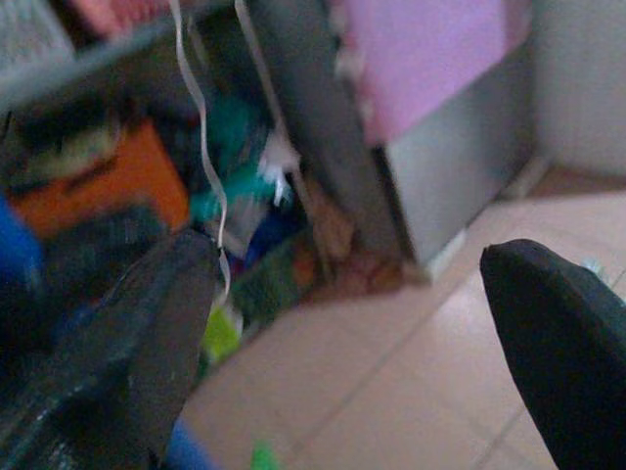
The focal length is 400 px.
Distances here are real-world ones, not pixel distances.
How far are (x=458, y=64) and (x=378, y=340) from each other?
658 millimetres

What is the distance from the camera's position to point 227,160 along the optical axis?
0.909 meters

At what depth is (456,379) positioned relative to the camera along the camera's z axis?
0.843 m

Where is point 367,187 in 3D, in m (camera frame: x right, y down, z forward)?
(0.126, -0.104, 0.924)

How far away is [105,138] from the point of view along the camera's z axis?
838mm

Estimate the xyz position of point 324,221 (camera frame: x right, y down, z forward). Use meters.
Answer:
(0.026, -0.025, 1.010)

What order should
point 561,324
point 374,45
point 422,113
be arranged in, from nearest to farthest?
1. point 561,324
2. point 374,45
3. point 422,113

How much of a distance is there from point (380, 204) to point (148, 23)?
1.991 ft

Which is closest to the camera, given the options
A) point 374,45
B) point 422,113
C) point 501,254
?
point 501,254

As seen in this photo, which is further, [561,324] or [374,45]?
[374,45]

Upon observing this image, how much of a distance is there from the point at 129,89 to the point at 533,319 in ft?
3.622

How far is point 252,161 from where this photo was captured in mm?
886

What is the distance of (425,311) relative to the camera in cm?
98.0

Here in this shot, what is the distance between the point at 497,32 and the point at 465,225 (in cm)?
46.6

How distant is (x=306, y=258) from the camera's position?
1031mm

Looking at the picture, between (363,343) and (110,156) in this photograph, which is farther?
(363,343)

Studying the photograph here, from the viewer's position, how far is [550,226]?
1.005 m

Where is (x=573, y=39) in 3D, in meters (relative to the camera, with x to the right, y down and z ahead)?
(0.632, -0.467, 0.945)

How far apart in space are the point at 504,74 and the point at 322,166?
1.616 feet

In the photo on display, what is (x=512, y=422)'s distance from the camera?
2.460ft

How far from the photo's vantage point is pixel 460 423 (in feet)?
2.568

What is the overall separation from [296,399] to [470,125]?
76.8 centimetres
